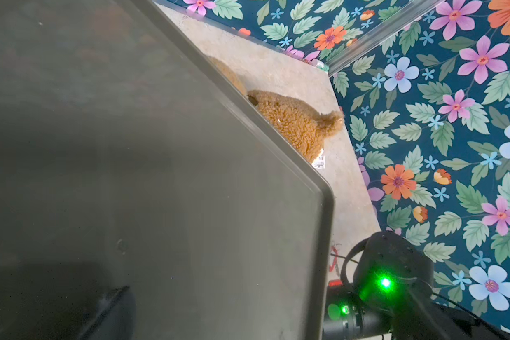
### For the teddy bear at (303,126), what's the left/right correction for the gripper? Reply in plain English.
The side offset from the fingertips to the teddy bear at (303,126) works out to 5 cm right.

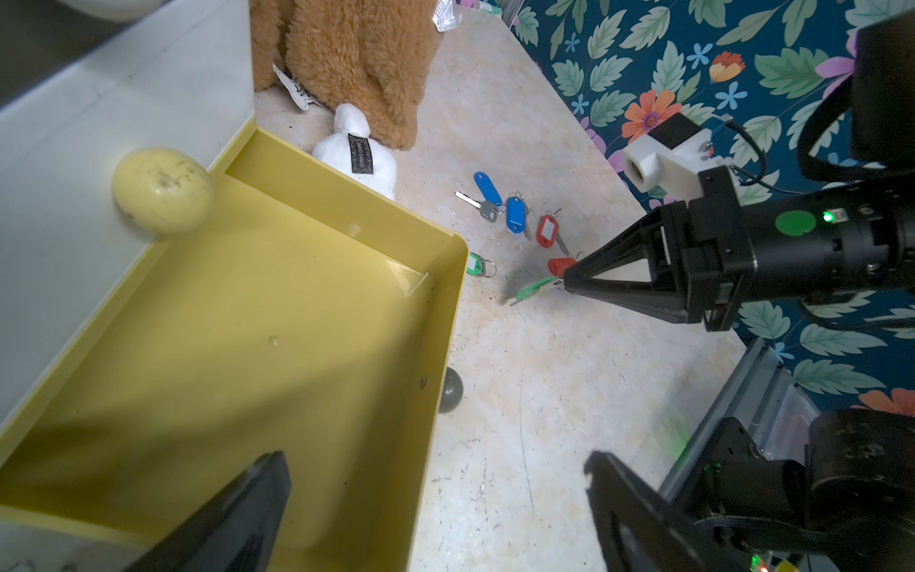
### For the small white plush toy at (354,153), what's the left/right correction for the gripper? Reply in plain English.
The side offset from the fingertips to the small white plush toy at (354,153) works out to 7 cm left.

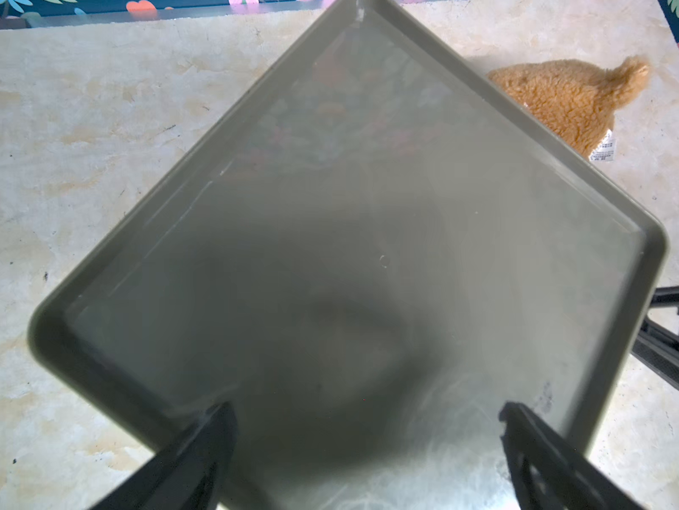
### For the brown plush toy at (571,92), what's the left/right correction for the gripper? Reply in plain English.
The side offset from the fingertips to the brown plush toy at (571,92) works out to 17 cm right.

